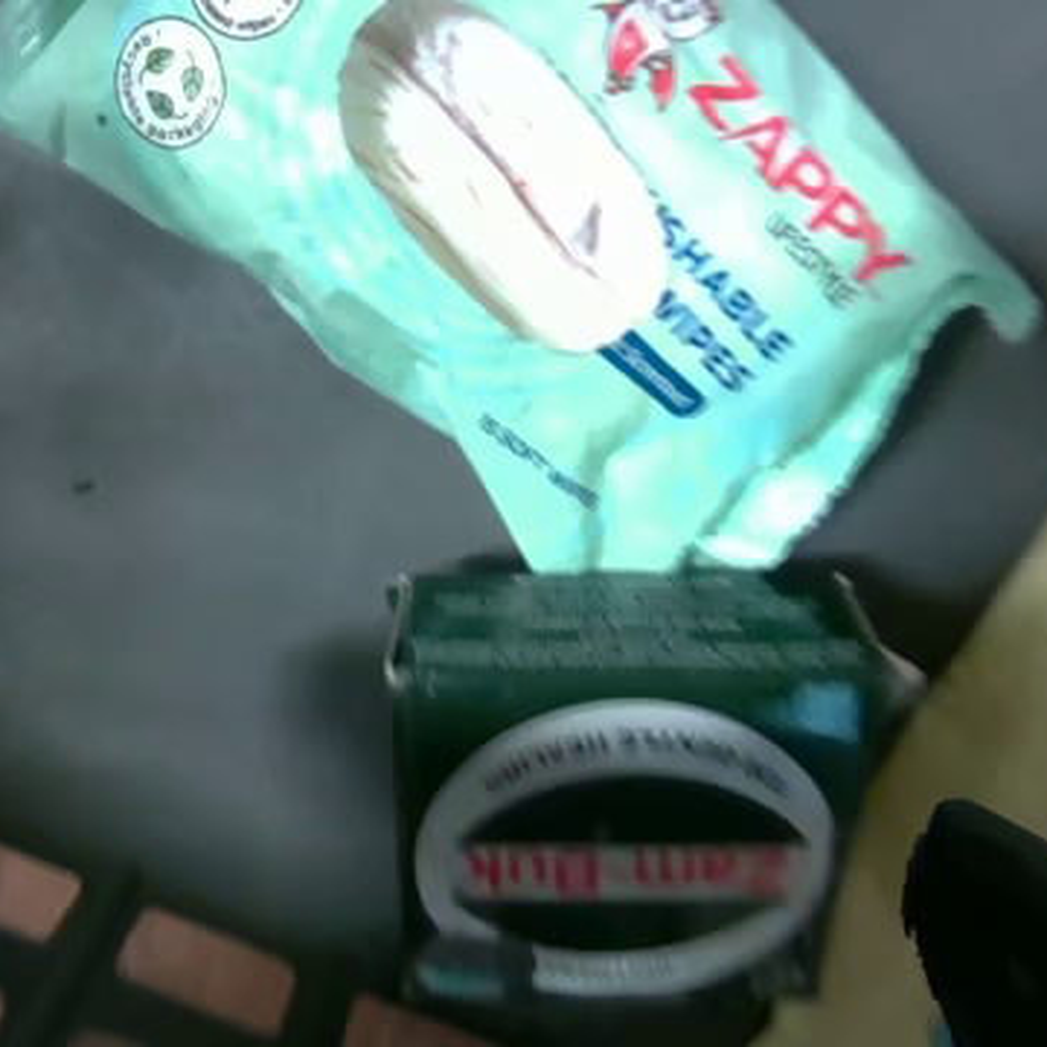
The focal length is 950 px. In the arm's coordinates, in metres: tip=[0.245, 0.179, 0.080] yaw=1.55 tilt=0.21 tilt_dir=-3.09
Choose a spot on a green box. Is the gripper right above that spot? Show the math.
Green box: pixel (629, 786)
Going straight down, the gripper lands at: (443, 755)
Error right in the image ≈ 0.023 m
Error up in the image ≈ -0.005 m
Image right, in the arm's axes = (cos(yaw), sin(yaw)) = (cos(1.55), sin(1.55)) = (0.021, 1.000)
Image up, in the arm's axes = (-sin(yaw), cos(yaw)) = (-1.000, 0.021)
Move = error right × image right + error up × image up = 0.023 × (0.021, 1.000) + (-0.005) × (-1.000, 0.021) = (0.005, 0.023) m
New position = tip + move = (0.245, 0.179) + (0.005, 0.023) = (0.250, 0.202) m
Distance to move = √(0.005² + 0.023²) = 0.024 m
Lined up (within 0.02 m)? 0.024 ≥ 0.02, so no
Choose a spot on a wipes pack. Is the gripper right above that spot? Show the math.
Wipes pack: pixel (498, 202)
Going straight down, the gripper lands at: (443, 755)
Error right in the image ≈ 0.006 m
Error up in the image ≈ 0.066 m
Image right, in the arm's axes = (cos(yaw), sin(yaw)) = (cos(1.55), sin(1.55)) = (0.021, 1.000)
Image up, in the arm's axes = (-sin(yaw), cos(yaw)) = (-1.000, 0.021)
Move = error right × image right + error up × image up = 0.006 × (0.021, 1.000) + 0.066 × (-1.000, 0.021) = (-0.066, 0.007) m
New position = tip + move = (0.245, 0.179) + (-0.066, 0.007) = (0.179, 0.186) m
Distance to move = √((-0.066)² + 0.007²) = 0.066 m
Lined up (within 0.02 m)? 0.066 ≥ 0.02, so no
